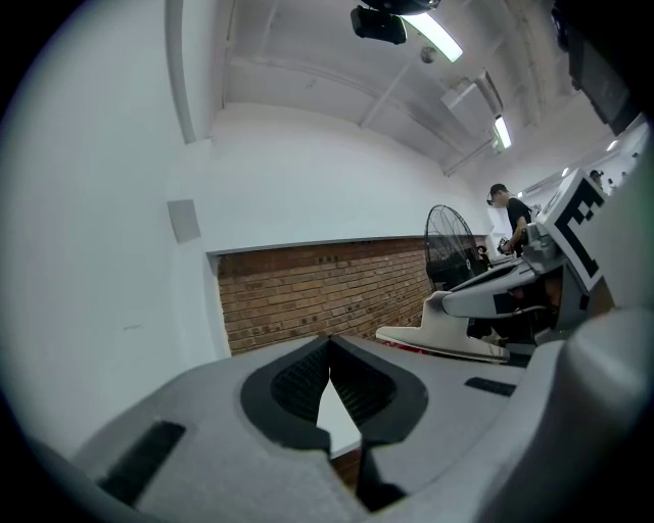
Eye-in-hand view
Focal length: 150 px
Along the viewing direction, how far away is point (416, 129) in metres? Leave out the unit. 1.89
Point (329, 151) is how far from the camera in metres? Leave out the unit. 1.38
I'd like to know which is nearer the camera: point (470, 220) or point (221, 342). point (221, 342)
Give the range difference of point (451, 151) relative to point (389, 220). In metres, please. Leave out the unit. 0.89
Any idea how far point (221, 342) is from point (451, 151) in metres? Leave out the unit. 4.49
Can you tell how far point (376, 199) is from the camera in metres? Leave out the unit. 1.44
